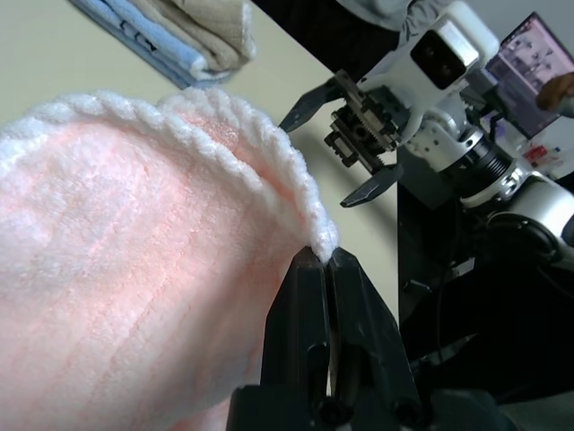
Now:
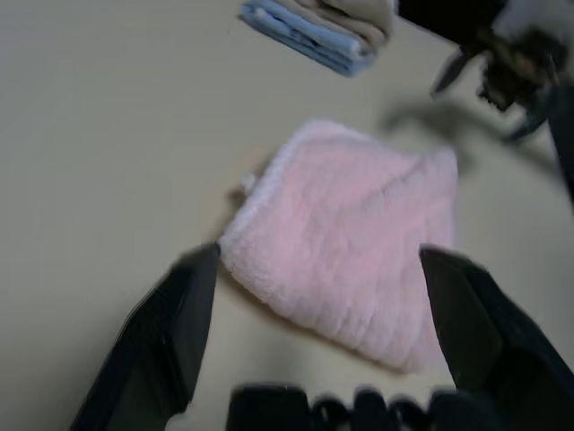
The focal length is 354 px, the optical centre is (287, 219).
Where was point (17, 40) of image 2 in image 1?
out of view
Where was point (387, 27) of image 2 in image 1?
[243, 49]
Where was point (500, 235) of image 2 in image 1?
hidden
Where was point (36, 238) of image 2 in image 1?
out of view
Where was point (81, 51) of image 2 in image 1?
out of view
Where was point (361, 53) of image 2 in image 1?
[208, 71]
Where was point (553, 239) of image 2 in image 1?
hidden
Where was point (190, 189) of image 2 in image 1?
out of view
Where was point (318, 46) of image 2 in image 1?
[156, 50]
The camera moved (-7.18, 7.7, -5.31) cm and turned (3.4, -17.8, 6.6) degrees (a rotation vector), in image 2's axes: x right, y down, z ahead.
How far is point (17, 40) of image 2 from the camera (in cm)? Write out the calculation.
Match in image 1: out of view, so can't triangulate
Depth: about 29.2 cm
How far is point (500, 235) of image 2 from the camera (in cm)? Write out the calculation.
Match in image 1: hidden, so can't triangulate
Depth: about 31.5 cm
